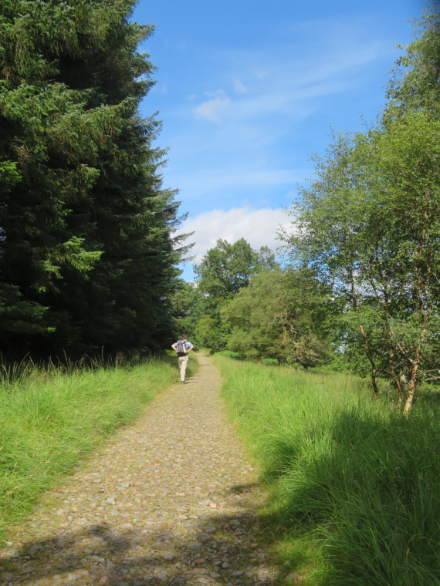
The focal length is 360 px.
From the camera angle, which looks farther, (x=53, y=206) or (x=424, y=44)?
(x=424, y=44)

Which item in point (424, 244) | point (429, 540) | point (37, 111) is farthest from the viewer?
point (424, 244)

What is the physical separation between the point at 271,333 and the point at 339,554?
83.6 feet

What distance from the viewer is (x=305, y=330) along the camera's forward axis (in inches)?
1012

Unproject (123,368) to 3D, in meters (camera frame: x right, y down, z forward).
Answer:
(-3.09, 2.42, 11.50)

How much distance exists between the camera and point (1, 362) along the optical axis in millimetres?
7965

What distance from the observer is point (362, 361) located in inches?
482

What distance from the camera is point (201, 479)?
475 cm

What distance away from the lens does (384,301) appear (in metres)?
11.0

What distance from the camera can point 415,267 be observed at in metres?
9.43

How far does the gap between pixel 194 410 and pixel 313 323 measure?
24.2 feet

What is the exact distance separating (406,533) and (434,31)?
1586 cm

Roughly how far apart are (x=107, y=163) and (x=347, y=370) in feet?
34.0

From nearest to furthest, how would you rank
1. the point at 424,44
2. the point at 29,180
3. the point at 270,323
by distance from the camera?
the point at 29,180, the point at 424,44, the point at 270,323

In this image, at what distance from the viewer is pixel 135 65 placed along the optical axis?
490 inches

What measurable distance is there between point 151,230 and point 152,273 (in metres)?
3.12

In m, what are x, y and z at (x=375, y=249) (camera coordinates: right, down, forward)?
(4.77, -1.34, 10.98)

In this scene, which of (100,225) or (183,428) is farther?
(100,225)

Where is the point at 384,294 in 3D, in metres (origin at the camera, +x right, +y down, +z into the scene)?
(5.07, 0.06, 11.05)

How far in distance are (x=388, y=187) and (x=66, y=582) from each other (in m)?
9.84

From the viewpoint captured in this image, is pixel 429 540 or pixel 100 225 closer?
pixel 429 540

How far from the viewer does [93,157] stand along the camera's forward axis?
8.41m

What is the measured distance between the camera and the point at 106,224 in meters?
10.6
